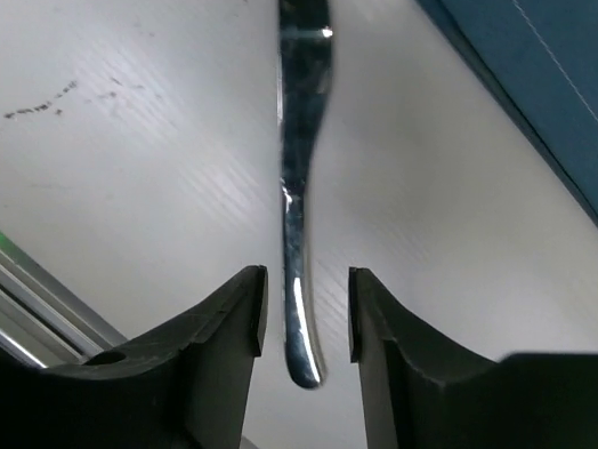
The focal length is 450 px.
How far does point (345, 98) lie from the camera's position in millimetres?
186

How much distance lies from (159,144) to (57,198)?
0.061 m

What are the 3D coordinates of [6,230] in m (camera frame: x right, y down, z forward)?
(-0.148, 0.003, 0.233)

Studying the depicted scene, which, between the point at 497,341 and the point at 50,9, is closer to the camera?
the point at 50,9

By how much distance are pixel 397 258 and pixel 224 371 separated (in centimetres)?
12.8

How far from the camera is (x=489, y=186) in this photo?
192 mm

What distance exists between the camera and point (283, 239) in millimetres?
214

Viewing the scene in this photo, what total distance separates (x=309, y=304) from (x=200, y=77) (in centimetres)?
11.8

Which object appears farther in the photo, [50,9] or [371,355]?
[50,9]

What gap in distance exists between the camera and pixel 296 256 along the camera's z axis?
0.216m

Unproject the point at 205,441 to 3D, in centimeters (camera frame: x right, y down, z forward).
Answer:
(-1.8, 4.1, 8.6)

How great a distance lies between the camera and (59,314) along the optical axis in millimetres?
247

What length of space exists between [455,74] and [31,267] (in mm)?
228

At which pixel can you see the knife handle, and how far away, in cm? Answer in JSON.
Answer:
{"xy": [296, 235], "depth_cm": 21.3}

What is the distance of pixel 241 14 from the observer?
0.180 metres

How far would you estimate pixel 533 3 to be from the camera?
0.160 metres

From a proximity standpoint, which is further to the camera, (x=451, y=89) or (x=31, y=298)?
(x=31, y=298)

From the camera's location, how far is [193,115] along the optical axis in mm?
198
